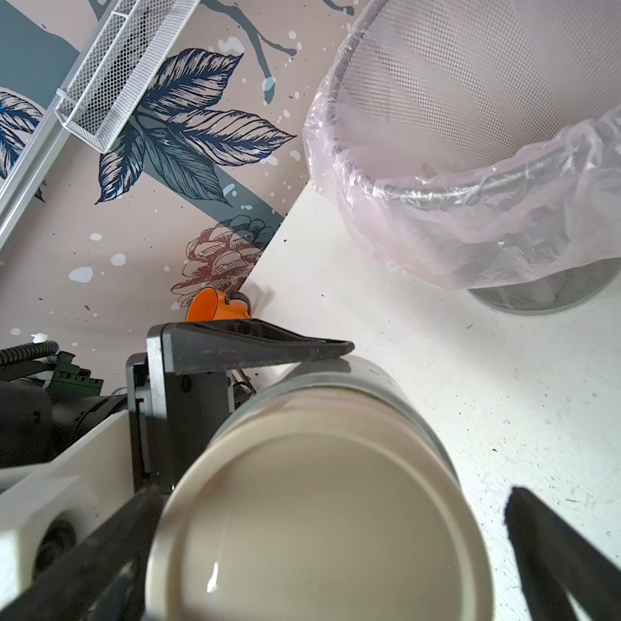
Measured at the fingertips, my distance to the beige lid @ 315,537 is 1.2 cm.
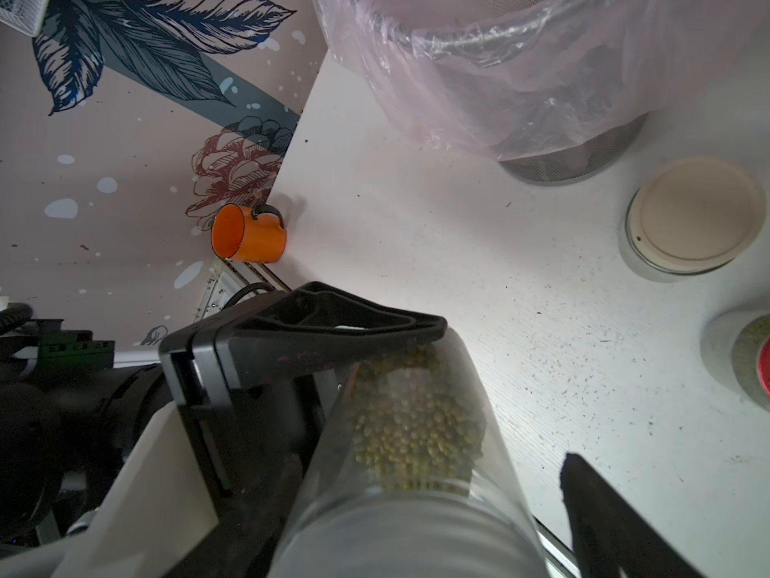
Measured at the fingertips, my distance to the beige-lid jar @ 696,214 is 26.4 cm.
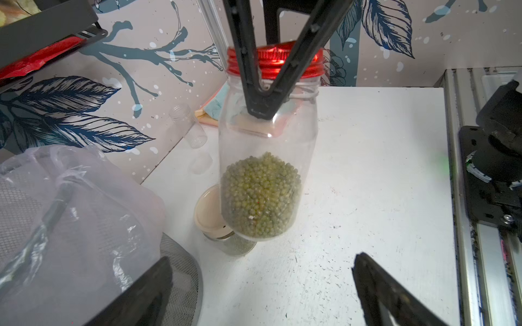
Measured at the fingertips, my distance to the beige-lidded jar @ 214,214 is 20.2 cm.
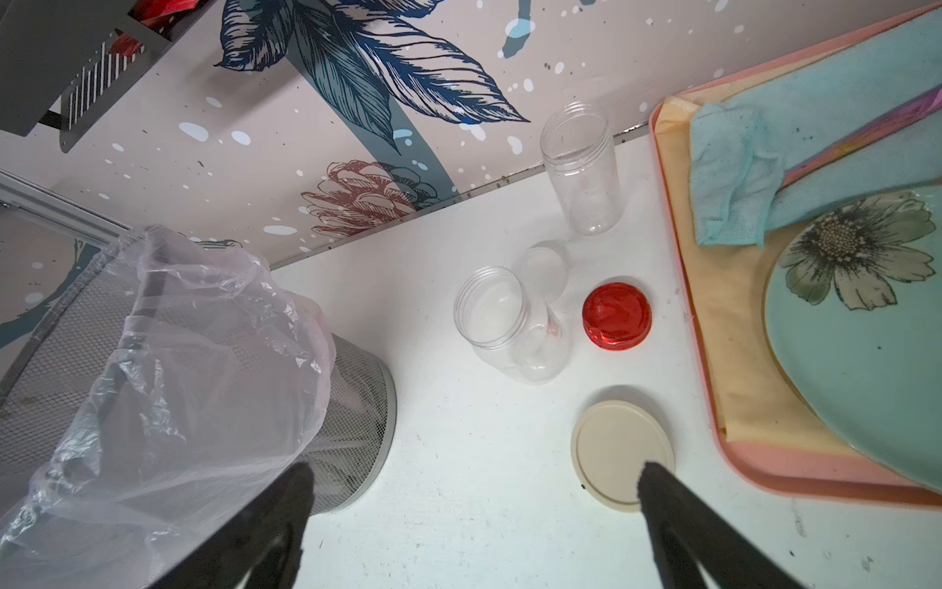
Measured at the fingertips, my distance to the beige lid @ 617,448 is 23.7 cm.
